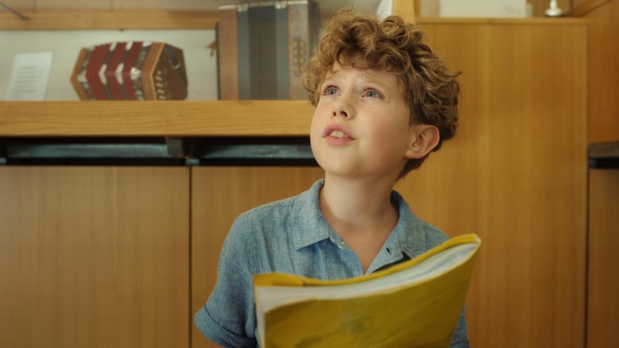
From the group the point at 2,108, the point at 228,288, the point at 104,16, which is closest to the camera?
the point at 228,288

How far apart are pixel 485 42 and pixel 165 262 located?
3.34ft

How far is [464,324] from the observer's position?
897 mm

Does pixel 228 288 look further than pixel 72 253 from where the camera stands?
No

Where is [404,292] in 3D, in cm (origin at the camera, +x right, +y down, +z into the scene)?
(9, 11, 47)

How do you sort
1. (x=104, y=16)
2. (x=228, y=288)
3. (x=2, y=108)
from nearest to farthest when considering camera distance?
1. (x=228, y=288)
2. (x=2, y=108)
3. (x=104, y=16)

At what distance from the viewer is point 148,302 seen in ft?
4.54

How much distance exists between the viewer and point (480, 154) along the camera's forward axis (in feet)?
4.15

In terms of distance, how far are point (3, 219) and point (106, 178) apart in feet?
1.02

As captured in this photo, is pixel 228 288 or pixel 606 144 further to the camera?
pixel 606 144

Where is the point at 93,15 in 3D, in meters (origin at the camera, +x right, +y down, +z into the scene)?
(-0.61, -0.45, 1.43)

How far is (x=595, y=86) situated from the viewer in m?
1.29

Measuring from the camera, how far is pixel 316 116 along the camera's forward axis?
0.83 metres

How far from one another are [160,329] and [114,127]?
0.57m

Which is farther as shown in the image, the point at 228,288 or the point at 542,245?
the point at 542,245

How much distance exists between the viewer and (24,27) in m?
1.41

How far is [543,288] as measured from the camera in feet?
4.16

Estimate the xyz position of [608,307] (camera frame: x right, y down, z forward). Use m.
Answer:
(0.75, 0.34, 1.27)

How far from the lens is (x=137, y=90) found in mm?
1262

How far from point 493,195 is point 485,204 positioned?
0.10ft

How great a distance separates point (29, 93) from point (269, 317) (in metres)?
1.13

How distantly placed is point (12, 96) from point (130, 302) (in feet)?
2.01

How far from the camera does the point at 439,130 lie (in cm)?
97
